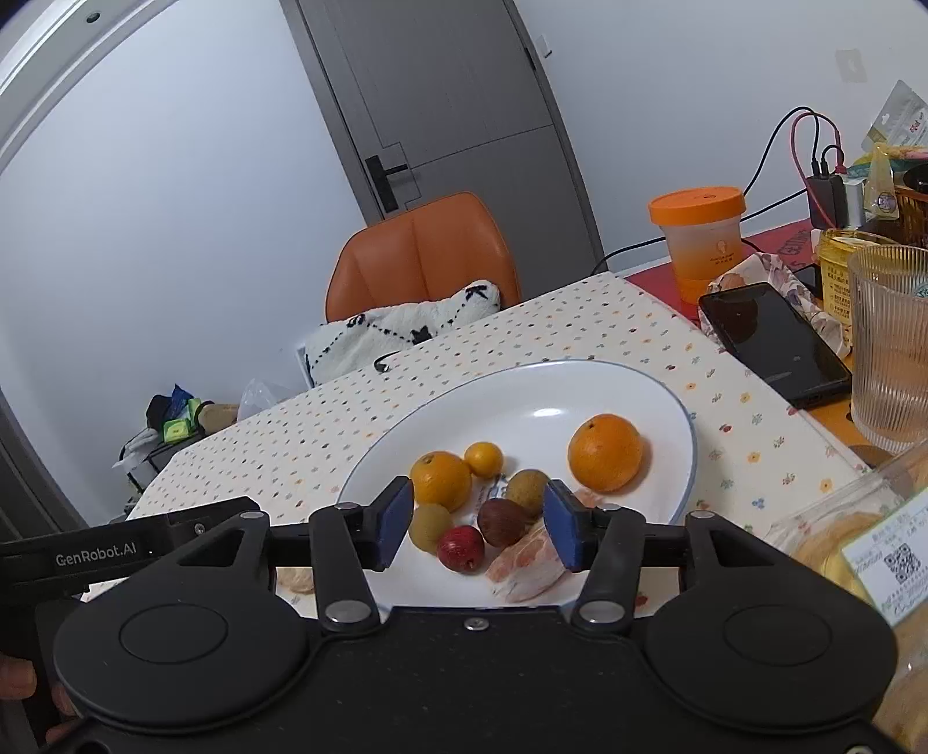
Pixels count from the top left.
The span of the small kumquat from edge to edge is 2.5 centimeters.
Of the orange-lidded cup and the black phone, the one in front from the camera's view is the black phone.
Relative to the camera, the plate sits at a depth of 28.4 centimeters.
